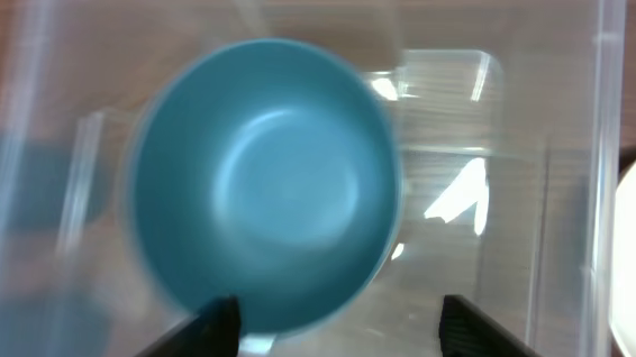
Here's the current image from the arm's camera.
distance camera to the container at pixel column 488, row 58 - 26.6 cm
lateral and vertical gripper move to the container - Right: 11.2 cm; up: 4.3 cm
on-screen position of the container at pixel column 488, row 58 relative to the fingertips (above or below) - Above
